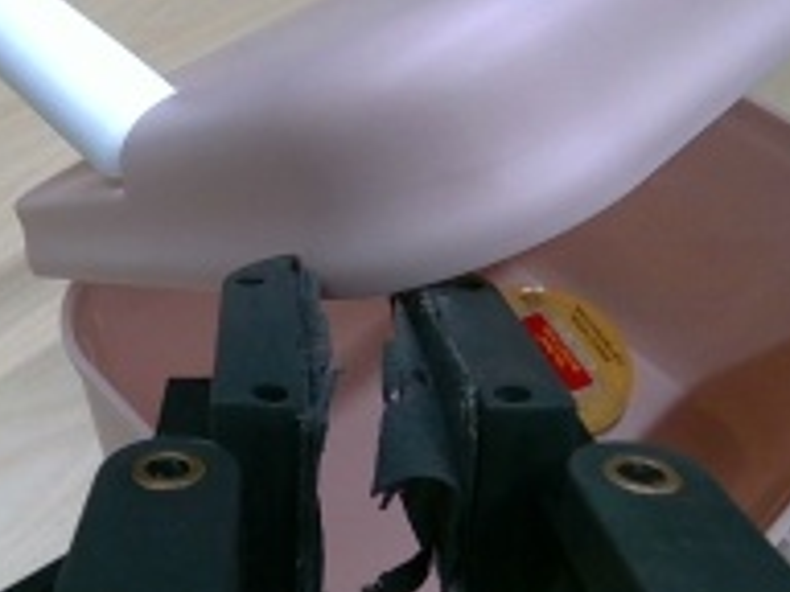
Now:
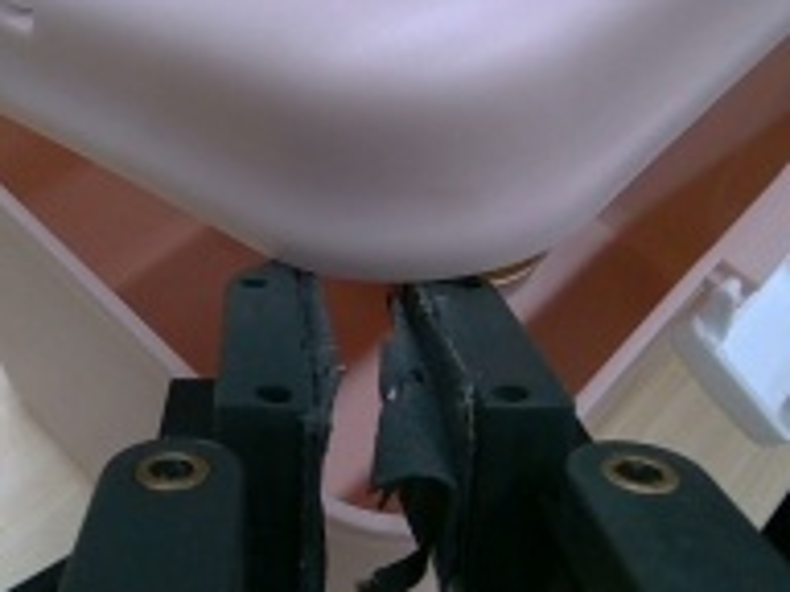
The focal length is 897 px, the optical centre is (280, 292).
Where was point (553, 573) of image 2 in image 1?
on the gripper
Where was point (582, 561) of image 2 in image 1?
on the gripper
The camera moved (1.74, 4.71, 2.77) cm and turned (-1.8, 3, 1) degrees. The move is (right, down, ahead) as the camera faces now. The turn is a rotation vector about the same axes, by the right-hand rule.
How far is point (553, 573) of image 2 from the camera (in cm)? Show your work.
Same point in image 1: it moves with the camera, so can't triangulate
Depth by eye ≈ 7.5 cm
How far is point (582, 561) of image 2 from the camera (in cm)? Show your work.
Same point in image 1: it moves with the camera, so can't triangulate
Depth by eye ≈ 6.7 cm
